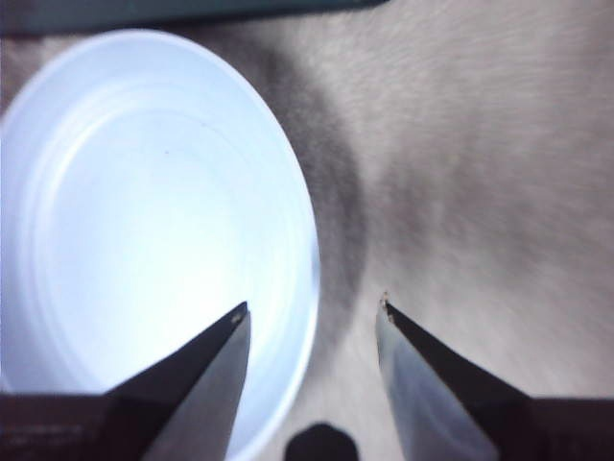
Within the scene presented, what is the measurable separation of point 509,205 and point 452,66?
0.184 ft

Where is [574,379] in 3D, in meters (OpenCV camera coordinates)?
(0.087, 0.051, 0.146)

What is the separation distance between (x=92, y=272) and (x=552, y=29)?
23.7 cm

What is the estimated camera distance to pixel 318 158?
18.5cm

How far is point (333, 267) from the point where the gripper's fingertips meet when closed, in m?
0.061

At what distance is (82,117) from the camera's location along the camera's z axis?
0.219 meters

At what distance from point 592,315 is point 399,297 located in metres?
0.064

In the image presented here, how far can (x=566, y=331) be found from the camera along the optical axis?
0.147 metres

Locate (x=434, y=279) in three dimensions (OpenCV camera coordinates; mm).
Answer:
(46, 19, 165)

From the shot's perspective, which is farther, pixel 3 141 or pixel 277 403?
pixel 3 141

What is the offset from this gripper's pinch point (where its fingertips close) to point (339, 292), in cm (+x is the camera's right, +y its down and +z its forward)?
(0.9, -0.3, 5.8)

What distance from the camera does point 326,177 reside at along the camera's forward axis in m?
0.184

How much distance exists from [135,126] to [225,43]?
0.061 m

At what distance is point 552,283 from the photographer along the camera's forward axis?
14.9cm

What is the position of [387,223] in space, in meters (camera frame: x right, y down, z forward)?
(0.029, -0.002, 0.173)

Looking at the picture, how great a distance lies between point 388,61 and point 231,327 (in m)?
0.122

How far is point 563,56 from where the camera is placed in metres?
0.149

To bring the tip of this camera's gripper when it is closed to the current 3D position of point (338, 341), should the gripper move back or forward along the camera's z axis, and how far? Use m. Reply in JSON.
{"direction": "forward", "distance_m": 0.058}

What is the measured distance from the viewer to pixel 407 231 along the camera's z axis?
170 millimetres

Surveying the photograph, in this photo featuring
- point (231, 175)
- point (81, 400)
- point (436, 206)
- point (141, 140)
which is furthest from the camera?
point (141, 140)

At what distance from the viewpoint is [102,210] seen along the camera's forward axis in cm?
23.1

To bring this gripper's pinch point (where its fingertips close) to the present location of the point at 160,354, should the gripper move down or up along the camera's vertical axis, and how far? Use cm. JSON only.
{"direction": "down", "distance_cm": 3.3}

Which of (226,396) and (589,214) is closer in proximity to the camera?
(226,396)

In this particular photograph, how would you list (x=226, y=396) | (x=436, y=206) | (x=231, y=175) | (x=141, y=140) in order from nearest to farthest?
(x=226, y=396) < (x=436, y=206) < (x=231, y=175) < (x=141, y=140)

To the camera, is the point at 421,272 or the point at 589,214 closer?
the point at 589,214

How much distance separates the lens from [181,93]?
19.9 centimetres

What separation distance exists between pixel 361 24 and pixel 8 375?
9.08 inches
